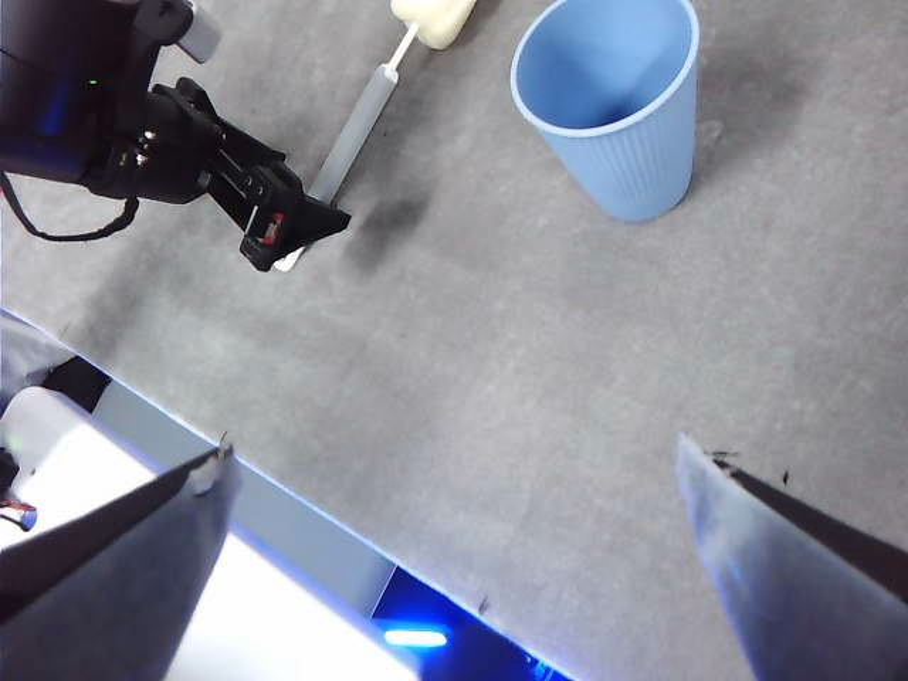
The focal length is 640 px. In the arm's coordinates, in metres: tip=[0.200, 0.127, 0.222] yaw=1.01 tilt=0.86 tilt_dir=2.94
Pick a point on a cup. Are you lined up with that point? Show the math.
Cup: pixel (613, 105)
Going straight down, the gripper lands at: (625, 557)
Error right in the image ≈ 0.024 m
Error up in the image ≈ 0.231 m
Image right, in the arm's axes = (cos(yaw), sin(yaw)) = (cos(1.01), sin(1.01)) = (0.532, 0.847)
Image up, in the arm's axes = (-sin(yaw), cos(yaw)) = (-0.847, 0.532)
Move = error right × image right + error up × image up = 0.024 × (0.532, 0.847) + 0.231 × (-0.847, 0.532) = (-0.183, 0.143) m
Target = tip + move = (0.200, 0.127) + (-0.183, 0.143) = (0.017, 0.270) m
Distance to move = √((-0.183)² + 0.143²) = 0.232 m
Lined up (within 0.02 m)? 0.232 ≥ 0.02, so no
